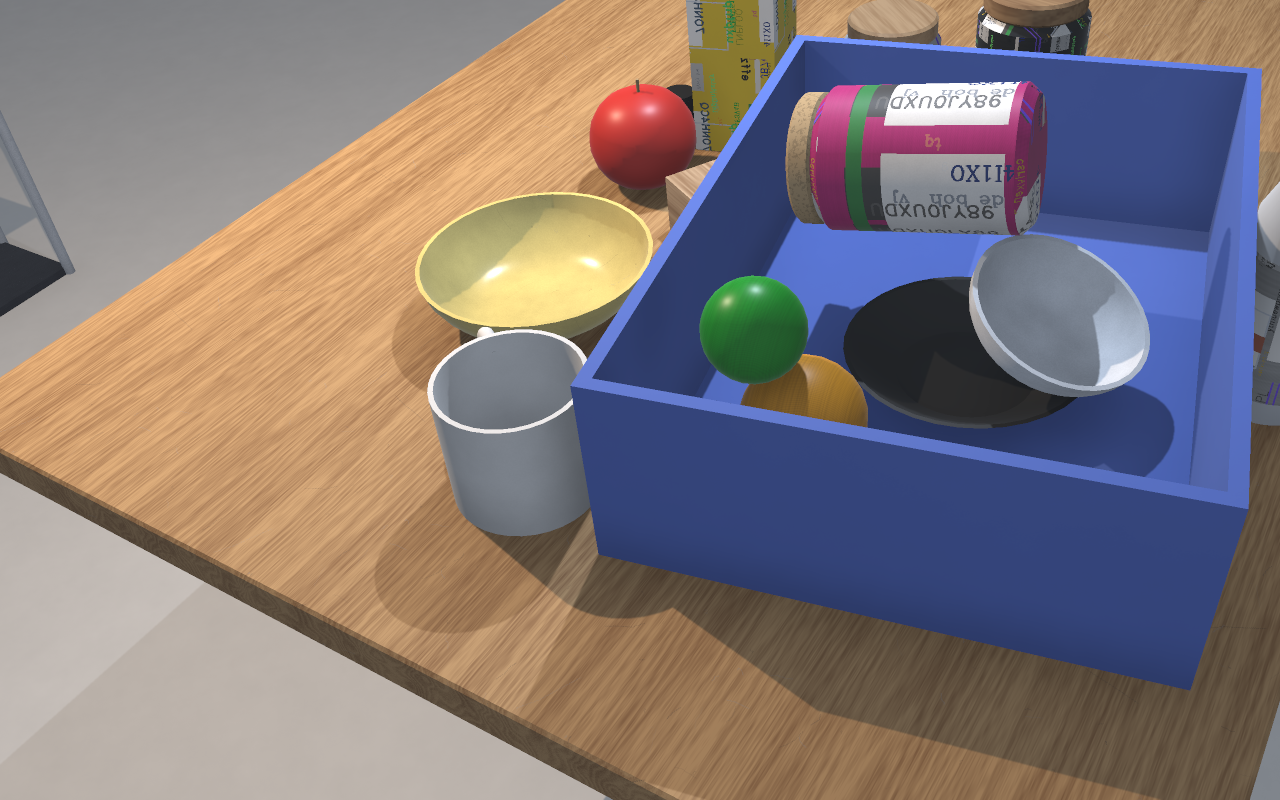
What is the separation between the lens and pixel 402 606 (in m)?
0.657

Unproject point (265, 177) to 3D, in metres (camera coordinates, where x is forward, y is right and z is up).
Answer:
(2.450, -0.745, 0.443)

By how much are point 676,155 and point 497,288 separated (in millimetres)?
173

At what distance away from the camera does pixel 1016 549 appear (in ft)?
1.824

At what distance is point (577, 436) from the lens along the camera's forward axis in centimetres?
66.5

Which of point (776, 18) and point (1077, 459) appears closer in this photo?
point (1077, 459)

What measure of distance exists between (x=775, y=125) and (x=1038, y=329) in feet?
0.753

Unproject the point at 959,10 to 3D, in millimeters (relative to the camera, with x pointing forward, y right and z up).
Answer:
(1157, 300, 366)

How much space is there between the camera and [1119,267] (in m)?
0.822

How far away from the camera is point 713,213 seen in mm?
734

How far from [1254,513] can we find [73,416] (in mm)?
716

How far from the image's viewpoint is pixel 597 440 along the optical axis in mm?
613

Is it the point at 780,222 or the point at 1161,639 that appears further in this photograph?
the point at 780,222

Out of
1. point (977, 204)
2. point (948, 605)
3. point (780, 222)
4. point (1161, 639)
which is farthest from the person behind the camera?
point (780, 222)

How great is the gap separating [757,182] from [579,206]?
0.140 metres

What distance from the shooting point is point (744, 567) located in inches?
24.95

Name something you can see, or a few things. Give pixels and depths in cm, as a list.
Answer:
- plate [937, 360]: 76.0 cm
- bowl [1057, 316]: 72.8 cm

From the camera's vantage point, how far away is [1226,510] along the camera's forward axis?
0.500 m
